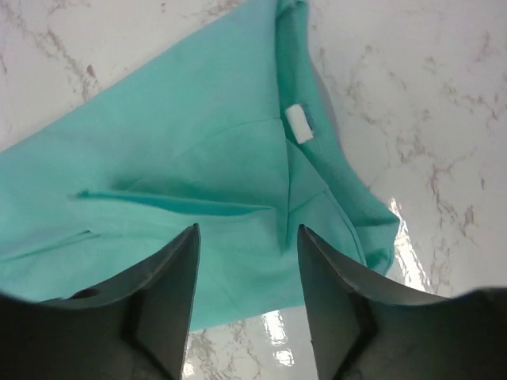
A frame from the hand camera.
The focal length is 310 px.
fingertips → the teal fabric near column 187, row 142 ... 12.1 centimetres
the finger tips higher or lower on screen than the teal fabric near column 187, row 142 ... lower
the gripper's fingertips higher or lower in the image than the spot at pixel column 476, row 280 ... higher
